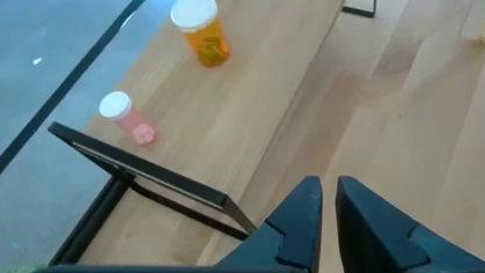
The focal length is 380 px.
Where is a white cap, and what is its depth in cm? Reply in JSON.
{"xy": [193, 10], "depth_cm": 36.2}
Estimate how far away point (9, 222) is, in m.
1.405
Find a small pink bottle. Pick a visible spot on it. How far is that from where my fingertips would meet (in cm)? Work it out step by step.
Where the fingertips would meet: at (326, 199), depth ≈ 11.0 cm
Small pink bottle: at (117, 109), depth ≈ 32.5 cm
Ahead = object depth − fingertip depth = 32.5 − 11.0 = 21.5 cm
Right of the fingertips ≈ -16.1 cm
Down from the fingertips ≈ -4.1 cm
Total distance = √(ahead² + right² + down²) = √(21.5² + (-16.1)² + (-4.1)²) = 27.2 cm
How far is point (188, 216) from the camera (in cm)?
48.9
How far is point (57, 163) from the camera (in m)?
1.500
